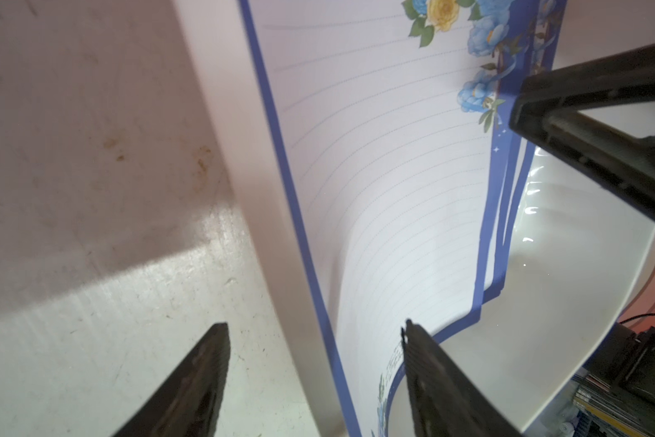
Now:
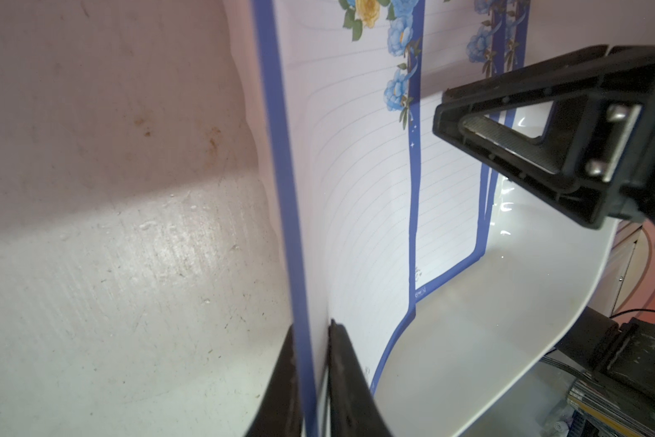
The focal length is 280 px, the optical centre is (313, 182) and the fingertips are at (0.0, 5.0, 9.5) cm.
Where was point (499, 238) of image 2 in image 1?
[521, 246]
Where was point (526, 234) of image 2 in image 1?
[551, 240]
